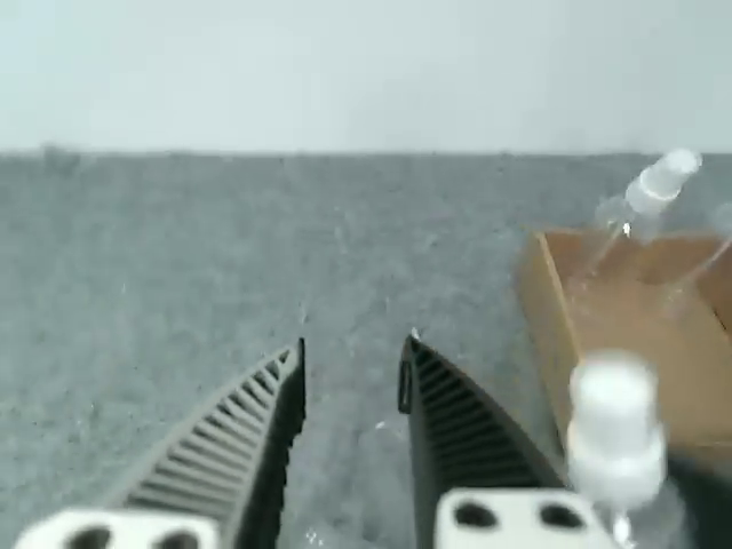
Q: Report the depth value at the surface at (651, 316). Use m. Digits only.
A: 0.385
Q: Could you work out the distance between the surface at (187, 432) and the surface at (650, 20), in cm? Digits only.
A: 47.5
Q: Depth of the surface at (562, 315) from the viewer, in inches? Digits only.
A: 12.6
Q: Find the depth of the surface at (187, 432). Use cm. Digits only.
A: 9.2
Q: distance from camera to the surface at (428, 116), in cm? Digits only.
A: 46.9
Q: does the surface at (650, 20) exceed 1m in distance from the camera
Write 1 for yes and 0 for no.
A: 0
